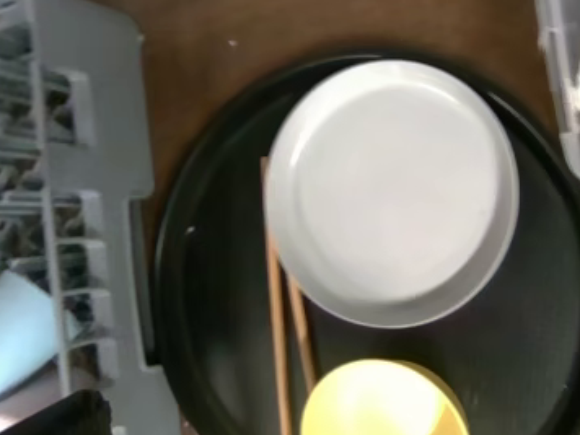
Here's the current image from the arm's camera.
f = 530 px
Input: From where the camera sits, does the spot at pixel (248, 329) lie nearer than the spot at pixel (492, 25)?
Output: no
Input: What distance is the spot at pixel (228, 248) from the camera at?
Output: 0.456 m
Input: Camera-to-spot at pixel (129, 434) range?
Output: 0.438 m
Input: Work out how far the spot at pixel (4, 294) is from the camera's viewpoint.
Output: 0.438 m
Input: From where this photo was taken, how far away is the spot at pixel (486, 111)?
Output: 0.337 m
